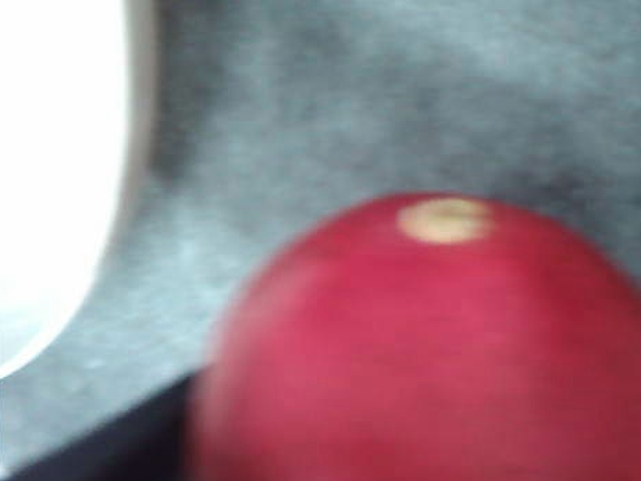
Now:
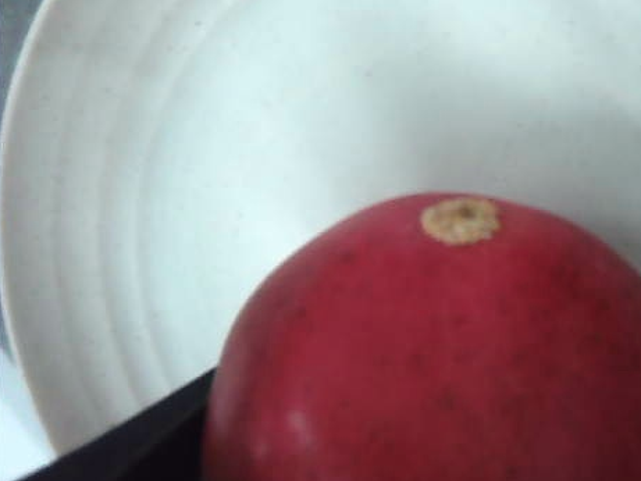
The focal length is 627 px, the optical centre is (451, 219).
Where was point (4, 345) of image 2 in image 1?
out of view
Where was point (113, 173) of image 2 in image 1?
out of view
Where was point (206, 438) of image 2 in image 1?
on the gripper
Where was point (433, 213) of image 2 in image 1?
moved
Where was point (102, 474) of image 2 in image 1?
on the gripper
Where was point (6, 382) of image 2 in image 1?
out of view
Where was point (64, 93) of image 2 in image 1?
out of view
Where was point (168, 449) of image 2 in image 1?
on the gripper
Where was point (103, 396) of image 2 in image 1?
out of view
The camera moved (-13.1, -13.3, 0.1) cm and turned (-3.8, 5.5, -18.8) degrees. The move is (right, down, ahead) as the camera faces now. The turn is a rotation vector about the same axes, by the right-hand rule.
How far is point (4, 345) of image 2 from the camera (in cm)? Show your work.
Match in image 1: out of view, so can't triangulate
Estimated depth ~ 18.6 cm
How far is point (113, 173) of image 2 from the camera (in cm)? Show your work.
Match in image 1: out of view, so can't triangulate
Estimated depth ~ 13.8 cm
